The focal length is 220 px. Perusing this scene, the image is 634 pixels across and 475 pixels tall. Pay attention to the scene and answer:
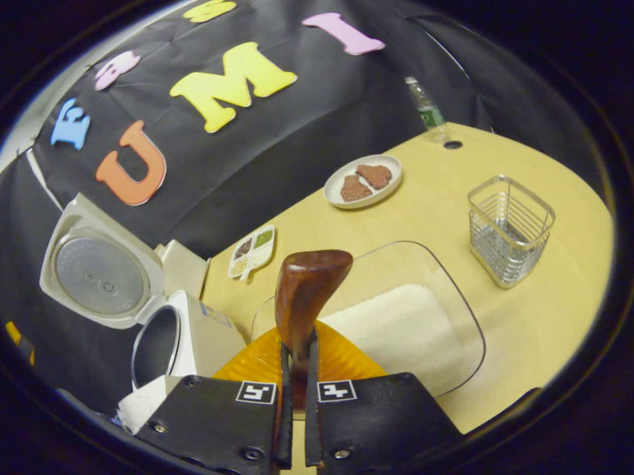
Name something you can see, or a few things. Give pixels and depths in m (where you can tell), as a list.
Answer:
- wooden spoon [304, 300]: 0.090 m
- chopstick holder [508, 227]
- clear tray [394, 316]

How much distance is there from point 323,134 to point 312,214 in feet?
0.993

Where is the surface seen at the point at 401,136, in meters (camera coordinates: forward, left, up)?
(0.624, -0.301, 0.395)

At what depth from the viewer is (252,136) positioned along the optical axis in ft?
1.885

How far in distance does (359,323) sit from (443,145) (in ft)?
1.719

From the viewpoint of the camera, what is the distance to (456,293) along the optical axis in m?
0.217

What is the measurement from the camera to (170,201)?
0.619 meters

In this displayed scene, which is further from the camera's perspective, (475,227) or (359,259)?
(359,259)

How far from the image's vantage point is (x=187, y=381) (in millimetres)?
54

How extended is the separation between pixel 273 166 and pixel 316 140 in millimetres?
167

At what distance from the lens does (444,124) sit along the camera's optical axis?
1.323ft

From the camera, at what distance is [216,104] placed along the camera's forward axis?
1.625 ft

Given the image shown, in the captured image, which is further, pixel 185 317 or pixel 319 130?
pixel 319 130

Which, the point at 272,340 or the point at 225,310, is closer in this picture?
the point at 272,340

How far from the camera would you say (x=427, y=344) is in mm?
191

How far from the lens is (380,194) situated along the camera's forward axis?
0.416 meters

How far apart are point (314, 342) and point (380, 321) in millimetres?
171

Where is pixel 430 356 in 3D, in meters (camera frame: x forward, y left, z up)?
(0.177, -0.132, -0.148)
